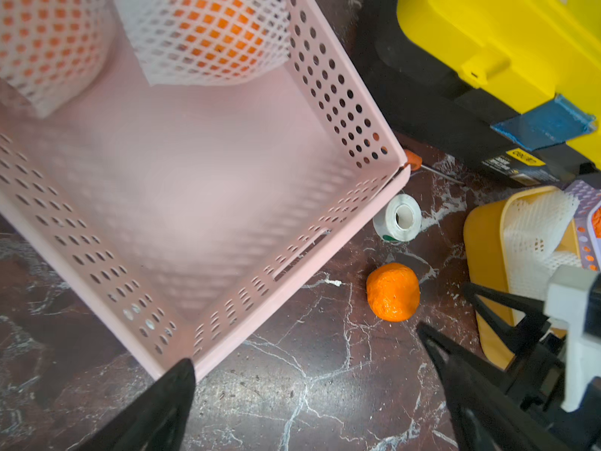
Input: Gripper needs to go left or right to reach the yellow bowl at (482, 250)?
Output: Right.
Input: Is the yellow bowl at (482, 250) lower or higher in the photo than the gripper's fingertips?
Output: The yellow bowl at (482, 250) is higher in the photo.
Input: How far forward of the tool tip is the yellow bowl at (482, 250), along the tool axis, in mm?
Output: The yellow bowl at (482, 250): 225 mm.
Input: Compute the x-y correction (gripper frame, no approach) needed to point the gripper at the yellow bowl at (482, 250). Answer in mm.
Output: You'd move 219 mm right and 92 mm down.
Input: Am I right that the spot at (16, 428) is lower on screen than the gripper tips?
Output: Yes.
